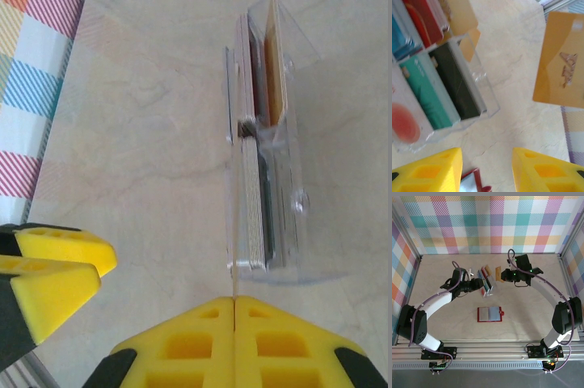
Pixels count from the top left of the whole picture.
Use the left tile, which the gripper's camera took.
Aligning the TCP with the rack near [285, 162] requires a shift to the right.
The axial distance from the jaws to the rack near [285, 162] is 12.9 cm.
